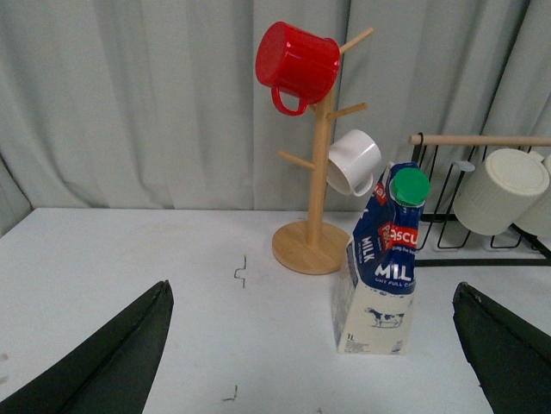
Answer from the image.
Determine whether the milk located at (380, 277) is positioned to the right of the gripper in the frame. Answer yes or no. Yes
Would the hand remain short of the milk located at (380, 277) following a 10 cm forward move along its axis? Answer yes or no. Yes
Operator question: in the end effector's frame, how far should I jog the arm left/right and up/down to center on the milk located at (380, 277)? 8.2 cm right, 12.6 cm down
